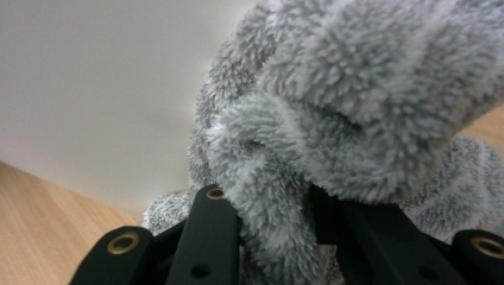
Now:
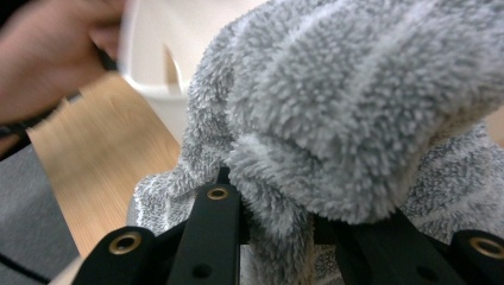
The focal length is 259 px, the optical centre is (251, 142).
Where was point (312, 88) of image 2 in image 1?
moved
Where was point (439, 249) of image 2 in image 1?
on the gripper
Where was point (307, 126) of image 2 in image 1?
moved
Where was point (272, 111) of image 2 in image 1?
moved
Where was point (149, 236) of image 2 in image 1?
on the gripper
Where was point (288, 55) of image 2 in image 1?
moved
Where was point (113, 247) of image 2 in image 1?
on the gripper
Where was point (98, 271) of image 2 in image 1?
on the gripper
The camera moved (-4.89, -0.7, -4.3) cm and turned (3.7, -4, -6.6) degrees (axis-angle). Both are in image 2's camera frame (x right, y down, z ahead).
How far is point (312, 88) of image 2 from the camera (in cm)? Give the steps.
In image 1: it moved, so can't triangulate
Depth by eye ≈ 6.2 cm
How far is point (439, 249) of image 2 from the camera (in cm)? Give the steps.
In image 1: it moves with the camera, so can't triangulate
Depth by eye ≈ 6.2 cm
